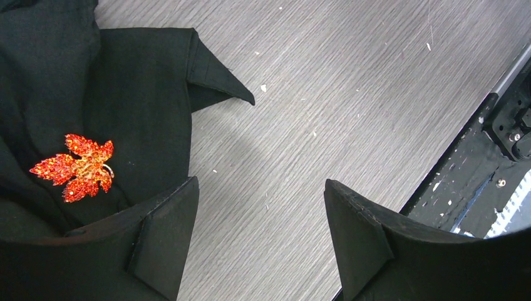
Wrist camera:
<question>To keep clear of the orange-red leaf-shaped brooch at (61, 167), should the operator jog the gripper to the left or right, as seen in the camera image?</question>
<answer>Right.</answer>
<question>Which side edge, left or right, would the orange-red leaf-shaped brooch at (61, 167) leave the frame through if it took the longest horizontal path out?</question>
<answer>Right.</answer>
